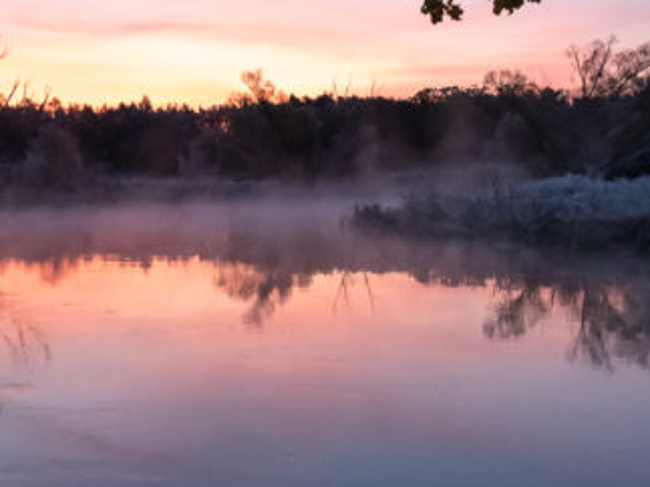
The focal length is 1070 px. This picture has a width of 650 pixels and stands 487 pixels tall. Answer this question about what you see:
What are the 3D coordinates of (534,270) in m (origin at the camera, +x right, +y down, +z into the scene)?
(2.55, 0.31, 13.58)

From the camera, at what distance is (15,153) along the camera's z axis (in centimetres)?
3589

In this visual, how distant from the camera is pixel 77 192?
30.8 metres

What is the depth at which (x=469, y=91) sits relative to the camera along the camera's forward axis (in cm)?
4007

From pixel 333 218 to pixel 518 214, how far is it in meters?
6.65

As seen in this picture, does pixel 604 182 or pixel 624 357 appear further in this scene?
pixel 604 182

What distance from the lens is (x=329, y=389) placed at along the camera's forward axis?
7.09 meters

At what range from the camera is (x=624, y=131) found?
106 feet

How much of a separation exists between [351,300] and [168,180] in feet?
80.0

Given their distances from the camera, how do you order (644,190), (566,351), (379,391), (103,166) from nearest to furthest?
1. (379,391)
2. (566,351)
3. (644,190)
4. (103,166)

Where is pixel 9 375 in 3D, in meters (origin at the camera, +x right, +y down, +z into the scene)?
(-2.21, 0.92, 7.41)

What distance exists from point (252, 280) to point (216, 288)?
0.77 meters

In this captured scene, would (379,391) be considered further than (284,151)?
No

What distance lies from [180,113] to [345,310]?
4174 centimetres

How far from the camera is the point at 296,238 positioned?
18.2 meters

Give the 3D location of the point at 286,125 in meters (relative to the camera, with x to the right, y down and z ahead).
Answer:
(-1.34, -4.10, 36.87)

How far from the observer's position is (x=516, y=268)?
13.8 metres

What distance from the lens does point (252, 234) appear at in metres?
19.4

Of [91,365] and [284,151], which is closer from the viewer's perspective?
[91,365]

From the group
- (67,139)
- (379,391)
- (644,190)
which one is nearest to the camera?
(379,391)

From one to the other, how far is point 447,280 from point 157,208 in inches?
638

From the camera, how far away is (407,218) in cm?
1872

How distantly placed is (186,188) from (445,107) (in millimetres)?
12852
